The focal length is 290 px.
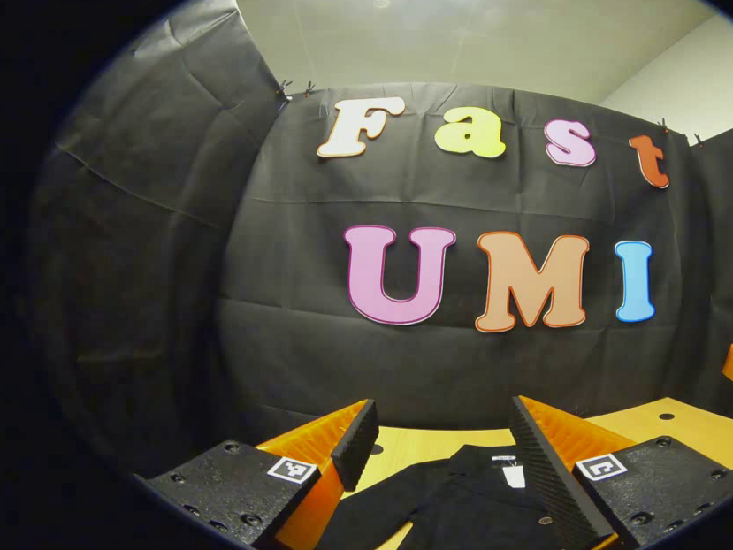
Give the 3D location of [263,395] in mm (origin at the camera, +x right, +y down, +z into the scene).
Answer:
(-356, 424, 779)

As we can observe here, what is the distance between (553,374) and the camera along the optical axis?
23.58 inches

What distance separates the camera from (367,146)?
2.774 ft

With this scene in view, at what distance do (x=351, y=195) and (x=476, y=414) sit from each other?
2.646 feet

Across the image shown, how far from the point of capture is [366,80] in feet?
6.388

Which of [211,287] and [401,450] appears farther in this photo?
[211,287]

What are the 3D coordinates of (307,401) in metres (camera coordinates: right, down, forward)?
(-0.200, 0.420, 0.750)

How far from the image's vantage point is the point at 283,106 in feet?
3.242

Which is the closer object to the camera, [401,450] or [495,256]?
[401,450]

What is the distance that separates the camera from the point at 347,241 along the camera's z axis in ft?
2.634

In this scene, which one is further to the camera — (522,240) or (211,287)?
(211,287)

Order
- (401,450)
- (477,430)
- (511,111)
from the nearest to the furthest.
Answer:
(401,450) < (477,430) < (511,111)

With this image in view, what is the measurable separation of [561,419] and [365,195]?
0.807 m

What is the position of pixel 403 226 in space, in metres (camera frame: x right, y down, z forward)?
(0.100, -0.152, 0.764)

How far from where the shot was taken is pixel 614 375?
1.734 ft

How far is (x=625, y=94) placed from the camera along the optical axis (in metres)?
1.051

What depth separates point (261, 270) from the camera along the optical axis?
849 mm

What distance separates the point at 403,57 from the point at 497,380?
2545mm

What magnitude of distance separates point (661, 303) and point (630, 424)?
46.6 centimetres

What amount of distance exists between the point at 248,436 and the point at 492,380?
82.9 cm

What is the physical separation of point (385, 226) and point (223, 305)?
607 millimetres

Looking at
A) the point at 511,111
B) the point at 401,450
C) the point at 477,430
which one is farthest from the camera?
the point at 511,111

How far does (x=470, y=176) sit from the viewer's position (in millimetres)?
737
